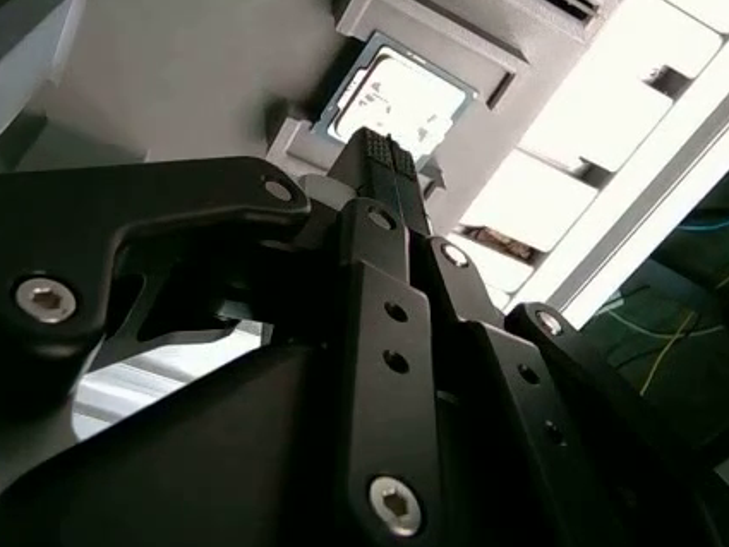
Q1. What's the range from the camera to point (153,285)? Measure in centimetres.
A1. Estimated at 10.2 cm.

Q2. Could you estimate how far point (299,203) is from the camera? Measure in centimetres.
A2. Approximately 11.6 cm.

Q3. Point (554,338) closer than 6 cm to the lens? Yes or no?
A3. no

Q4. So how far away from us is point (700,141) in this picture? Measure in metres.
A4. 0.241 m, roughly.

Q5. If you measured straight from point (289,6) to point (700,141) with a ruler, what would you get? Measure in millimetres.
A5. approx 152 mm

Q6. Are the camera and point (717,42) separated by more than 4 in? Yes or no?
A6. yes

